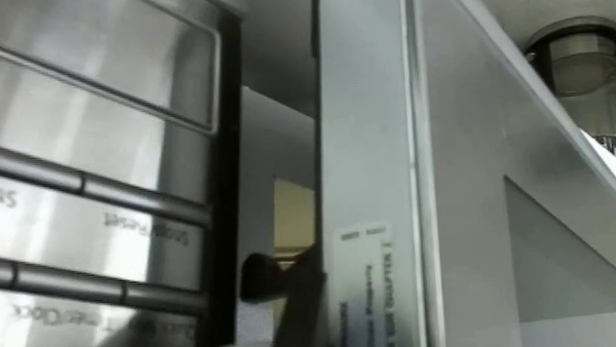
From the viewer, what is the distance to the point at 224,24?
7.84 inches

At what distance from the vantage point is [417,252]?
15.2 centimetres

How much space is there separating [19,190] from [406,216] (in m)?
0.078

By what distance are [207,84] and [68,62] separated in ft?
0.123

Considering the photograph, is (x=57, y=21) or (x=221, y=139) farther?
(x=221, y=139)

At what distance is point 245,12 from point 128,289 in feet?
0.290

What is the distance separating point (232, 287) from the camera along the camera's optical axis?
0.176 metres

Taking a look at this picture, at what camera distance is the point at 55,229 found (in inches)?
5.80

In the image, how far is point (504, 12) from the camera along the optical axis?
3.649 feet

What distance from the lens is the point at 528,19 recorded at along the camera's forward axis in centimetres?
112.8

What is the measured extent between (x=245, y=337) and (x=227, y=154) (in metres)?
0.065

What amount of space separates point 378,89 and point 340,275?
4.6 cm

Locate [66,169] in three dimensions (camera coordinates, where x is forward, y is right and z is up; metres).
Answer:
(0.152, -0.049, 0.001)

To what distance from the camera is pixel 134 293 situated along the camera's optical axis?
0.510 feet

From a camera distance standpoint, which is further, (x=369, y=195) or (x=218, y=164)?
(x=218, y=164)

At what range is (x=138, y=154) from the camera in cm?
16.7

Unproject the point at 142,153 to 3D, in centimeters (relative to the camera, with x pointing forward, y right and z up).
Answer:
(16.8, -3.7, 0.4)

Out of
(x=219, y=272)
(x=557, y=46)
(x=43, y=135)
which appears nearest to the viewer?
(x=43, y=135)

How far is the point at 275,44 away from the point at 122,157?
0.317 feet

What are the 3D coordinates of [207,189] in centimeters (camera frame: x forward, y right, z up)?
(17.9, -2.4, -0.4)

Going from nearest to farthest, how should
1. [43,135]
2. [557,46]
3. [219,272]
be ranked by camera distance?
1. [43,135]
2. [219,272]
3. [557,46]

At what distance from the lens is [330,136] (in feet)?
0.570

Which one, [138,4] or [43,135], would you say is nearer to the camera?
[43,135]
